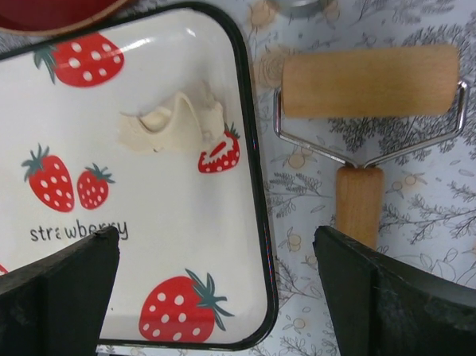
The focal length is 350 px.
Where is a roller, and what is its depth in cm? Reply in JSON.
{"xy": [399, 81], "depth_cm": 18.9}
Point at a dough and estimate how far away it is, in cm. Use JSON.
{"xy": [183, 125], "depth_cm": 24.7}
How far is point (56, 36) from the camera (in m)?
0.28
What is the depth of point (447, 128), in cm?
22.0
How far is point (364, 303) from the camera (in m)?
0.10
